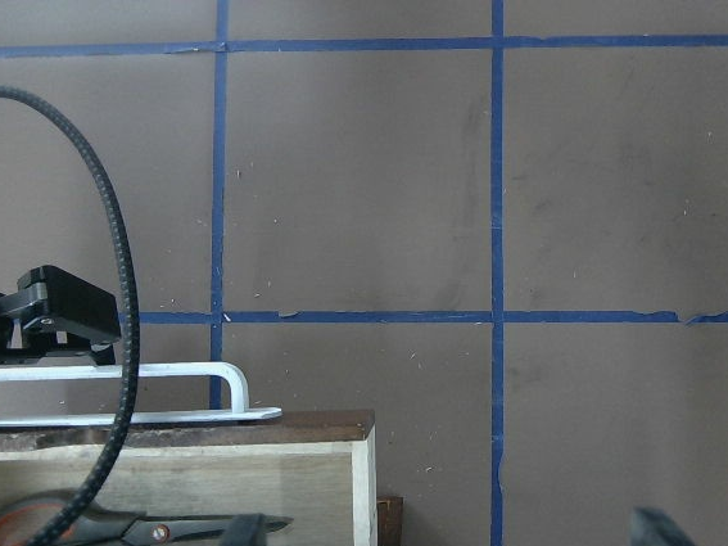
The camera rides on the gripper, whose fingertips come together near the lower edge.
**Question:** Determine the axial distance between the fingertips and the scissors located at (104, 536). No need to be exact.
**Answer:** 8 inches

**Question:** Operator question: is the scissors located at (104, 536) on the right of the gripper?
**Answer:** No

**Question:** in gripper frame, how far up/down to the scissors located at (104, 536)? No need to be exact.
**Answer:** 4 inches down

